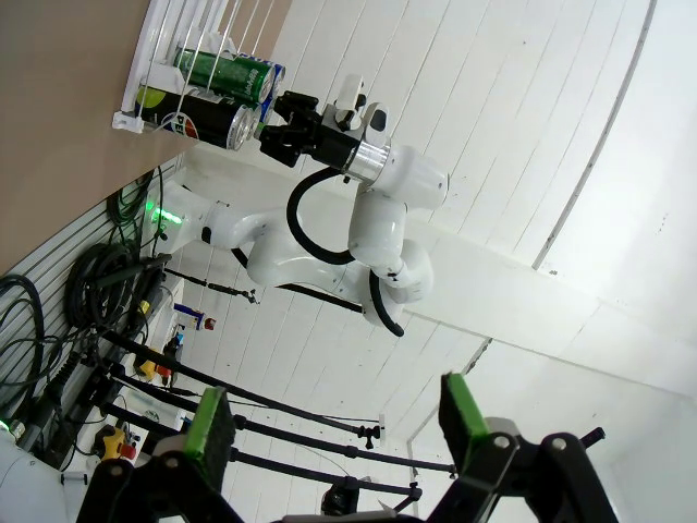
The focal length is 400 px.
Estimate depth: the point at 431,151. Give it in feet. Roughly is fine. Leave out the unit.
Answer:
7
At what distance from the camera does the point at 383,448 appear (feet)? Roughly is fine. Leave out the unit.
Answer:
10
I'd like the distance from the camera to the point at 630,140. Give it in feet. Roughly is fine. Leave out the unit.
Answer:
6
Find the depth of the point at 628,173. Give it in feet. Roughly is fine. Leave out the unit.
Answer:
7
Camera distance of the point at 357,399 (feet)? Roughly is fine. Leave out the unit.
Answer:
9
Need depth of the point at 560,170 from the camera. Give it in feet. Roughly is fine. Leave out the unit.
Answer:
7
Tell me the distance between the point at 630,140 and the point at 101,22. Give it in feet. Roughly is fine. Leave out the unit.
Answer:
9
